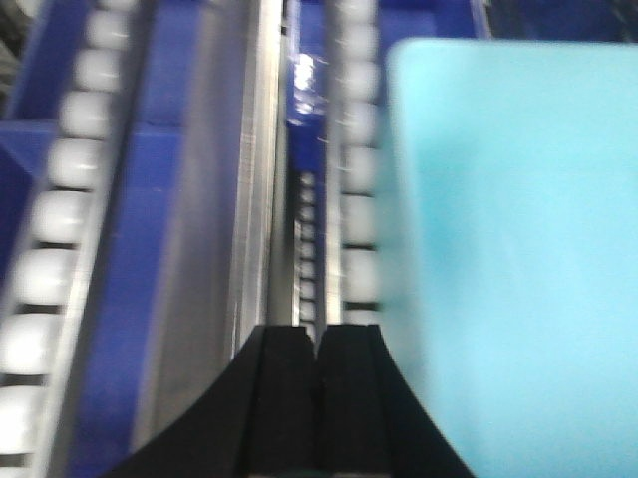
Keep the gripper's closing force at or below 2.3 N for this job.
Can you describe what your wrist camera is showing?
My black gripper fingers are at the bottom of a blurry view of metal rails lined with white rollers, with a light blue, bin-like object on the right and dark blue surfaces behind.
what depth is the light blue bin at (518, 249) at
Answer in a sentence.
Relative to the camera, the light blue bin at (518, 249) sits at a depth of 11.0 inches.
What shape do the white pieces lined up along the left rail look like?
They look rounded, like short rollers or wheels.
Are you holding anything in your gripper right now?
No, I don't see anything held between my gripper fingers.
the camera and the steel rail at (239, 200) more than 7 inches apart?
Yes.
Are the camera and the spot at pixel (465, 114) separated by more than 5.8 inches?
Yes.
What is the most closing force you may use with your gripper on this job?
2.3 N
